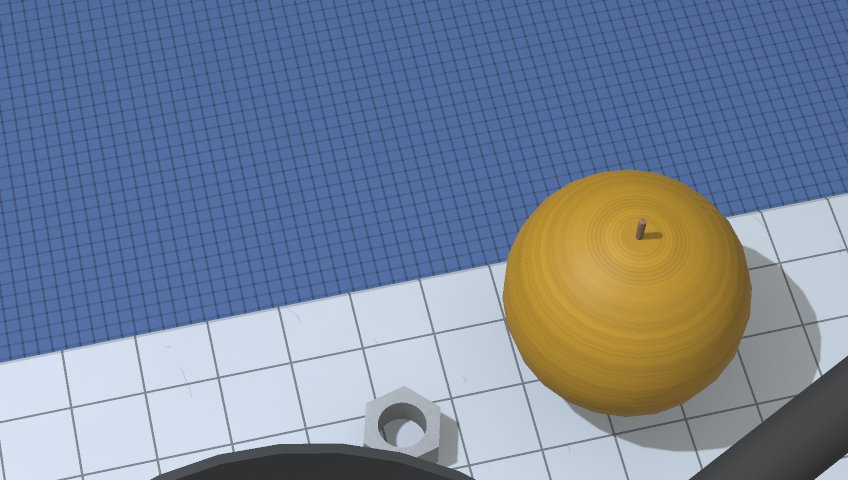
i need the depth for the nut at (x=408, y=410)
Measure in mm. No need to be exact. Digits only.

682

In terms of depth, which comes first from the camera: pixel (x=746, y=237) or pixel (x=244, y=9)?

pixel (x=746, y=237)

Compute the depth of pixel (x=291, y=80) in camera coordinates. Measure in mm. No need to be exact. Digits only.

1672

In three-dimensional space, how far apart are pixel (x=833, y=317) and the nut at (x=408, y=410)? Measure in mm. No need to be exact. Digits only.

159

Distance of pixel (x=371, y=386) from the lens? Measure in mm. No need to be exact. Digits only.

695

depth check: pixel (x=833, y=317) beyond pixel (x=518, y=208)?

No.

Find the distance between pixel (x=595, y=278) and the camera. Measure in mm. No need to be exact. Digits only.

633

